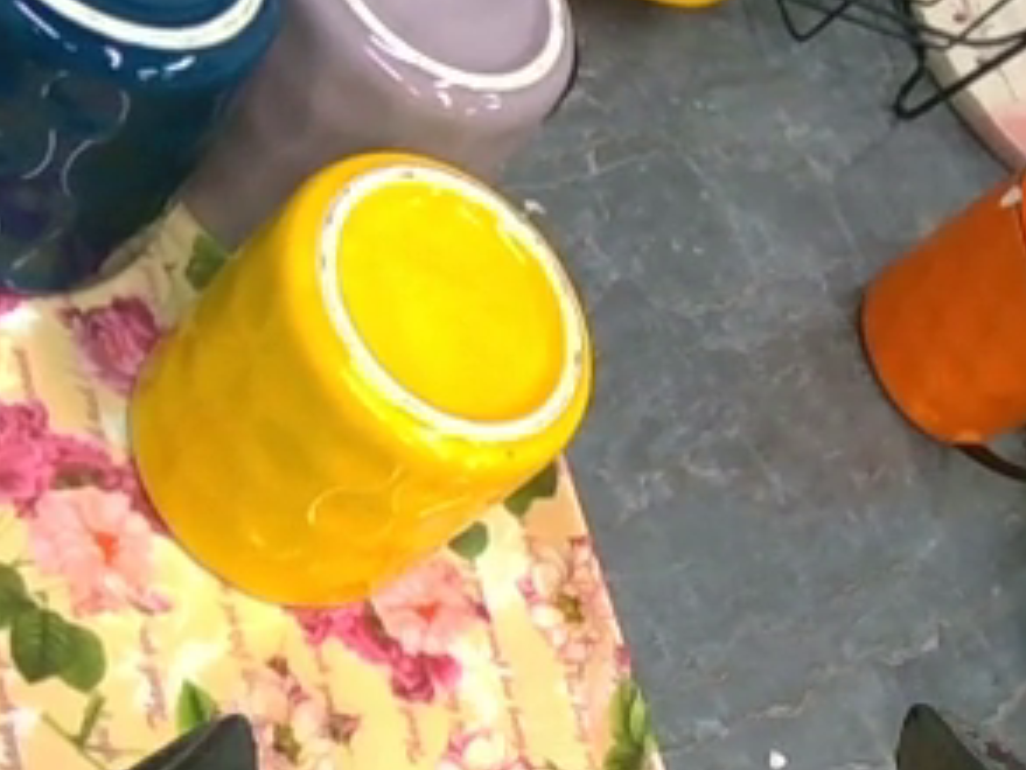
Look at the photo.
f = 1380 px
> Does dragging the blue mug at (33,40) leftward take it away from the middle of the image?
yes
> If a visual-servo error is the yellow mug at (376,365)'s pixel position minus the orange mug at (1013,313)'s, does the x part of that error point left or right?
left
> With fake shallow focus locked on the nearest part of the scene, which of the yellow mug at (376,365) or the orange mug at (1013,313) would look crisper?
the yellow mug
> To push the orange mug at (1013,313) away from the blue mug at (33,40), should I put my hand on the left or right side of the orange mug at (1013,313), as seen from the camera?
left
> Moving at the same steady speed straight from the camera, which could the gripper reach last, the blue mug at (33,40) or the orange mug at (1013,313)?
the orange mug
